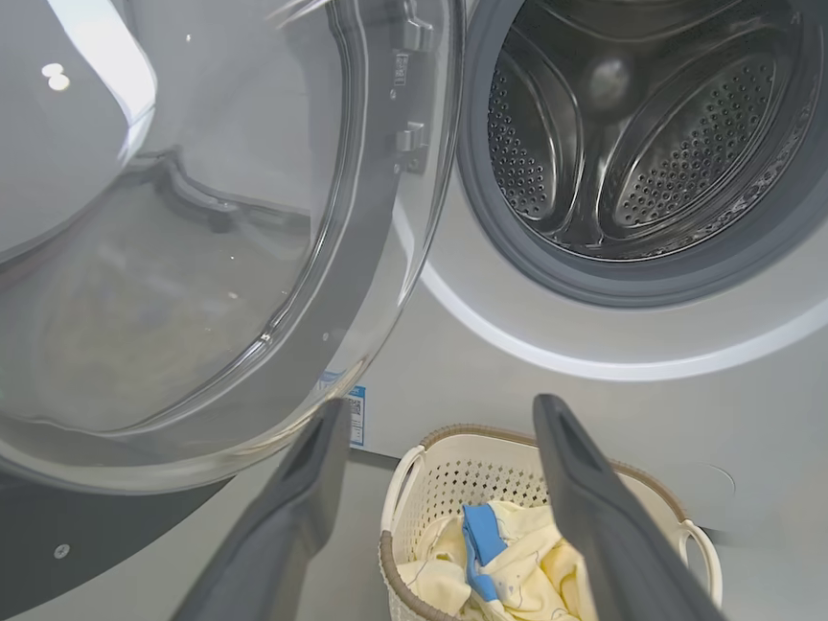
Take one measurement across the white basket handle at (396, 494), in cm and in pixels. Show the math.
True size ≈ 8.5 cm
Edge pixels: (381, 530), (418, 446)
Apparent size = √((418 − 381)² + (530 − 446)²) = 92 px
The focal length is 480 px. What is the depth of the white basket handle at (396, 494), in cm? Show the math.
Depth = focal length × true size ÷ apparent size = 480 × 8.5 ÷ 92 = 44.3 cm
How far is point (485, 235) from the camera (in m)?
0.426
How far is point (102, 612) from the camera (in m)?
0.431
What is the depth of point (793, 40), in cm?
33.5
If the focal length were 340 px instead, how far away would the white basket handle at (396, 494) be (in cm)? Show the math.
Depth = focal length × true size ÷ apparent size = 340 × 8.5 ÷ 92 = 31.4 cm
